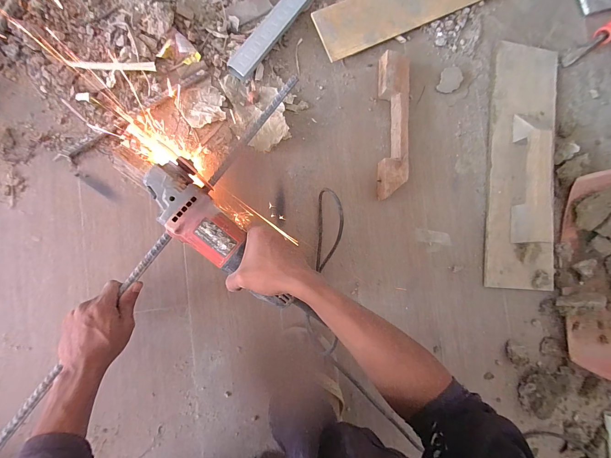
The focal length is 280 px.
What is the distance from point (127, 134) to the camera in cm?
45.2

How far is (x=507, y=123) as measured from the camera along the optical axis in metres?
0.567

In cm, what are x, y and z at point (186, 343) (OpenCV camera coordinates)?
(-19.2, 18.5, 45.2)

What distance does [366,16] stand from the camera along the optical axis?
513 mm

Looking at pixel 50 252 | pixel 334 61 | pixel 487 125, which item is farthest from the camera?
pixel 487 125

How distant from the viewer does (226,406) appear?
46.1cm

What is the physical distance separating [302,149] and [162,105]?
0.801ft

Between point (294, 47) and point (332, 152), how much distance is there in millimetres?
204

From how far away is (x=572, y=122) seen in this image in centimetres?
58.6

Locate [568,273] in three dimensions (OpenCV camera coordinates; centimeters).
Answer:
(53.2, 9.0, 56.5)

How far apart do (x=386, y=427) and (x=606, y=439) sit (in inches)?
19.25

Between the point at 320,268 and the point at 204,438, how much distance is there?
0.332 meters

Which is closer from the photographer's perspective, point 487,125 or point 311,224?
point 311,224

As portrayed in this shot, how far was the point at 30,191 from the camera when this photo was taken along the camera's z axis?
43.1cm

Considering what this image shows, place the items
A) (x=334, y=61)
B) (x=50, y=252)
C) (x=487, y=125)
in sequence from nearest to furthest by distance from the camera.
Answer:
1. (x=50, y=252)
2. (x=334, y=61)
3. (x=487, y=125)

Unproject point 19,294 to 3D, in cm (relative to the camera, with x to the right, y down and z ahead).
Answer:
(-42.5, 9.7, 41.5)

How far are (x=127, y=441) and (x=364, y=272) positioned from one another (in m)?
0.463

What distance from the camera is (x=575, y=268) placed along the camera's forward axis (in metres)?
0.560

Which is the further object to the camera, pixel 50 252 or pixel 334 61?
pixel 334 61

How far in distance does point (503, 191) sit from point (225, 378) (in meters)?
0.626

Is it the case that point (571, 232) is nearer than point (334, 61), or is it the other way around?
point (334, 61)

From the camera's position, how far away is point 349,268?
1.662 ft

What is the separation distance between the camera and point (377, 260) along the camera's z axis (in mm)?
518
